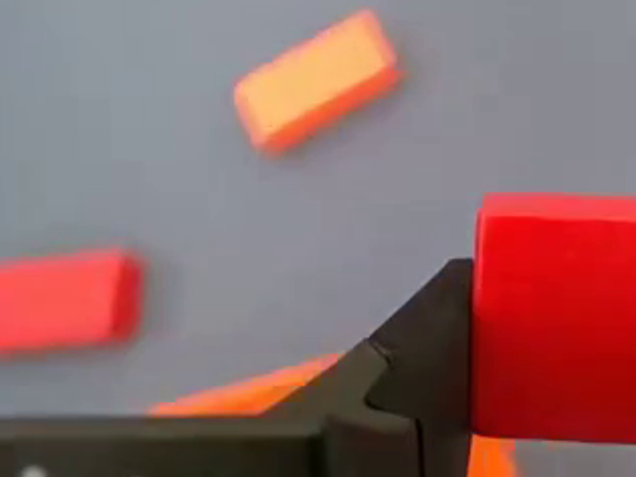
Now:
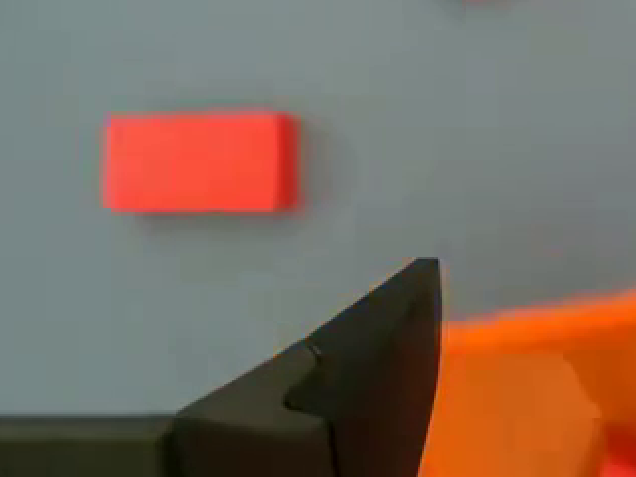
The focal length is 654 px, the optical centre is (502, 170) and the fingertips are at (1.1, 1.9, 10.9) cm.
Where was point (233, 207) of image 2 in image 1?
[71, 338]
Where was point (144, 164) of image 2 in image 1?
out of view
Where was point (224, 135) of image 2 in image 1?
[71, 272]
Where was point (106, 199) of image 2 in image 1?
out of view
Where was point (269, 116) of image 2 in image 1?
[114, 254]
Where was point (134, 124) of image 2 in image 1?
out of view
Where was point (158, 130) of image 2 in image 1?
[12, 274]
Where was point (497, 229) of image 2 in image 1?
[300, 339]
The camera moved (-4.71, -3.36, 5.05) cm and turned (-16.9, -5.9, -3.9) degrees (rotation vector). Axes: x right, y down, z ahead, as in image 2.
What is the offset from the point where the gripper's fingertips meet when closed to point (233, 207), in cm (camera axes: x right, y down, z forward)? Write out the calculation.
Same point in image 1: (71, 338)
Lens distortion: small
Corrected for the turn = (71, 338) rotated by (16.9, 5.9, 3.9) degrees = (167, 113)
Disparity in y = 113 - 207 = -94 px
Pixels from centre = 113 - 170 = -57 px
Depth = (focal length * move down - pixels from centre * move ahead) / disparity = (654 * (-3.36) - (-57) * 5.05) / (-94) = (-2197.44 - (-287.85)) / (-94) = -1909.59 / (-94) = 20.3 cm
Right of the camera = (x - centre x) * depth / focal length = (233 - 502) * 20.3 / 654 = -8.3 cm
Down from the camera = (y - centre y) * depth / focal length = (207 - 170) * 20.3 / 654 = 1.1 cm
From the fingertips = (right, down, depth) - fingertips = (-8.3, 1.1, 20.3) - (1.1, 1.9, 10.9) = (-9.4, -0.8, 9.4) cm
Between the fingers? no
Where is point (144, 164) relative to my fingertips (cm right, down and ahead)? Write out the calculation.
Same point in image 1: out of view, so can't triangulate
Depth by eye ~ 20.9 cm
Right of the camera = (x - centre x) * depth / focal length = (144 - 502) * 20.9 / 654 = -11.4 cm
Down from the camera = (y - centre y) * depth / focal length = (164 - 170) * 20.9 / 654 = -0.2 cm
From the fingertips = (right, down, depth) - fingertips = (-11.4, -0.2, 20.9) - (1.1, 1.9, 10.9) = (-12.5, -2.1, 10.0) cm
Between the fingers? no
